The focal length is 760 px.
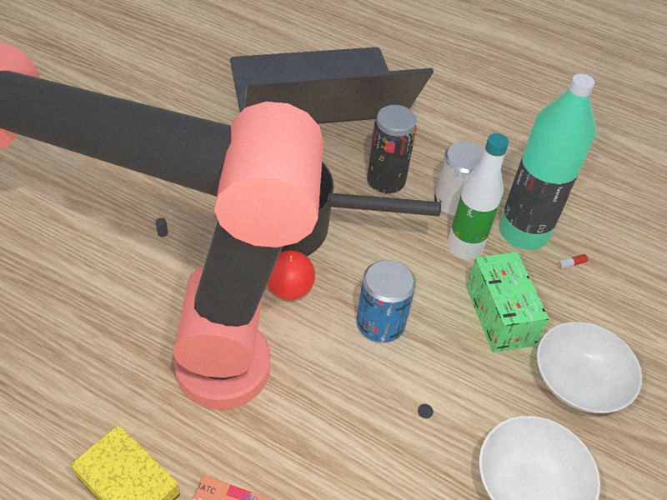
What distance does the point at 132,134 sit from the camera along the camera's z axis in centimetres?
82.2

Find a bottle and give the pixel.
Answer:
[478, 202]

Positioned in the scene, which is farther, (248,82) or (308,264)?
(248,82)

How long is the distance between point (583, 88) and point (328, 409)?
22.00 inches

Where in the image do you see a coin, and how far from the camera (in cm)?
[425,411], 104.6 cm

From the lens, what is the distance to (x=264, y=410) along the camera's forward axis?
3.387ft

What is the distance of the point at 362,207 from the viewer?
45.54 inches

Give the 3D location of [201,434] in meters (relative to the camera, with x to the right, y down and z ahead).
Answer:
(-0.175, 0.244, 1.004)

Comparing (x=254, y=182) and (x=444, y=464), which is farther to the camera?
(x=444, y=464)

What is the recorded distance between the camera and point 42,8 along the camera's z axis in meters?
1.588

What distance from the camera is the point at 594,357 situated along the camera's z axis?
1112mm

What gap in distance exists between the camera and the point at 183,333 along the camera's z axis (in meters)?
0.924

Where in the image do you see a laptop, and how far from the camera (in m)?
[328, 90], 1.265 m

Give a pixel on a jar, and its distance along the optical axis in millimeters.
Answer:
[391, 148], 1224 millimeters

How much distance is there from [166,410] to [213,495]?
15.5cm

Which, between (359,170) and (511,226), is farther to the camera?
(359,170)

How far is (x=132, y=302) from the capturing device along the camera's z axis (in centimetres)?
113.1

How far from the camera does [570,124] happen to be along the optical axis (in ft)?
3.479

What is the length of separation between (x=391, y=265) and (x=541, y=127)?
0.963 feet

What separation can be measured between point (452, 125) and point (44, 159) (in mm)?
739

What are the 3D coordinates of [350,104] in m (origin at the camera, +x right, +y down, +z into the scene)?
(0.030, -0.257, 1.343)
